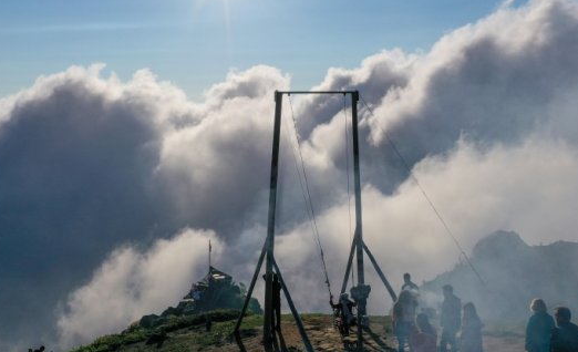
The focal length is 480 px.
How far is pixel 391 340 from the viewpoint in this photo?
1769cm

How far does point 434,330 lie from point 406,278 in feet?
14.6

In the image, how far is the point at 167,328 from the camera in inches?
967

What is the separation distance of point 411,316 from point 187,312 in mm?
28485

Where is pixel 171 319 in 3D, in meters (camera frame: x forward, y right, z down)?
(29.20, -7.18, 8.73)

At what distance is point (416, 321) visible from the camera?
11.7 meters

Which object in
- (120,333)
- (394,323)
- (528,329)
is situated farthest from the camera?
(120,333)

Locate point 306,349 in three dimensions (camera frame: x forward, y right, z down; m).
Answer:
(17.85, 0.59, 6.31)

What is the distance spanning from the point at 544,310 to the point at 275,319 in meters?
11.8

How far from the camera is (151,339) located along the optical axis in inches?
920

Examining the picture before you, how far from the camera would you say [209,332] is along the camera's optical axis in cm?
2258

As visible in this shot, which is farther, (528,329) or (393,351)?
(393,351)

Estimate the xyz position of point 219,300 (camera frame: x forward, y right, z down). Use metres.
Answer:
(47.02, -6.78, 12.15)

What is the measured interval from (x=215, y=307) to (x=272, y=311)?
26.2 metres

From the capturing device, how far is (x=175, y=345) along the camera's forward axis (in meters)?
21.5

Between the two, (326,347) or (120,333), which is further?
(120,333)

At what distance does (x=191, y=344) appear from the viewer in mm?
21107

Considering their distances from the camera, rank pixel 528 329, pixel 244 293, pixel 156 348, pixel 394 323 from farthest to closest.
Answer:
1. pixel 244 293
2. pixel 156 348
3. pixel 394 323
4. pixel 528 329

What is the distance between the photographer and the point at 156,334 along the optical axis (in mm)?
23710

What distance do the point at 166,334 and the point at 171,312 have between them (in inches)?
699

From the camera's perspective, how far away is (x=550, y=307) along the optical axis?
70844mm

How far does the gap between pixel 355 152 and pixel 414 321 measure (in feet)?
32.3

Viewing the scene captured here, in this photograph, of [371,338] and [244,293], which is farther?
[244,293]
